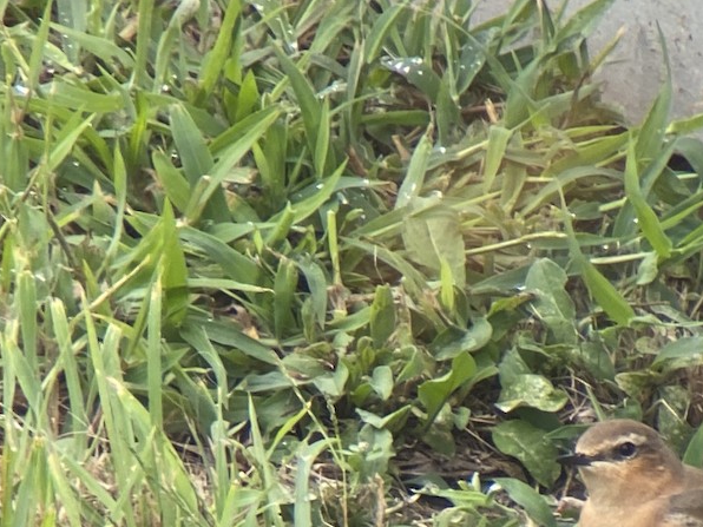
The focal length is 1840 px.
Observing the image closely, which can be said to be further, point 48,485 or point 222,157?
point 222,157

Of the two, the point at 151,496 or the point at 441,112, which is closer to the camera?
the point at 151,496

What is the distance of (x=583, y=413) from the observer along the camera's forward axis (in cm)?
515

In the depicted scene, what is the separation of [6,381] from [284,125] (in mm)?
1362

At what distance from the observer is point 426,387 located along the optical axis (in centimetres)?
496

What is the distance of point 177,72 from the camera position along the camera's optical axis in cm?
577

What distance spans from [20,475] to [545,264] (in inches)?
65.5

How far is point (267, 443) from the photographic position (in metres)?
4.92

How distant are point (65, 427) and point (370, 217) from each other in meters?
1.19

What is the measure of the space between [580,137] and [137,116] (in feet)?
4.51

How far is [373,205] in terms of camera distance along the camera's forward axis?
5.57 metres

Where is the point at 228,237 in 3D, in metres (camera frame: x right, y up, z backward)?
(-0.35, 0.07, -5.33)

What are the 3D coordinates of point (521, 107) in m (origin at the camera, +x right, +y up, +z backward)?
(0.53, 0.48, -5.74)

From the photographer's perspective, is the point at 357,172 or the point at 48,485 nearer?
the point at 48,485

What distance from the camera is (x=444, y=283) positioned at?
16.9ft

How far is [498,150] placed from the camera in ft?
18.2

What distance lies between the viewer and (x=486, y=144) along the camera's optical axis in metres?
5.62

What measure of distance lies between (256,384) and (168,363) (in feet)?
0.84

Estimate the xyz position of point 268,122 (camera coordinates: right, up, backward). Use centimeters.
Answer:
(-24, 42, -548)

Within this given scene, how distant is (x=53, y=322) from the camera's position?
479cm

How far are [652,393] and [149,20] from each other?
197cm
